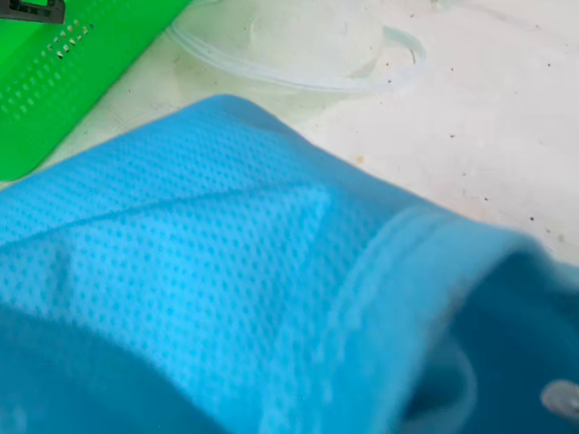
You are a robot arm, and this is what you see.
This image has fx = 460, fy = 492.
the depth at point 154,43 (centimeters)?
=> About 45.8cm.
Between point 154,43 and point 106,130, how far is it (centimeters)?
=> Looks like 10.8cm.
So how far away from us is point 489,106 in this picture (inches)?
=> I'd say 13.6in.
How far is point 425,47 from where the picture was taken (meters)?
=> 0.387m from the camera.
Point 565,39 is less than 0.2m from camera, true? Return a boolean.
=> False
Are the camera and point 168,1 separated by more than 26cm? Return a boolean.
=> True
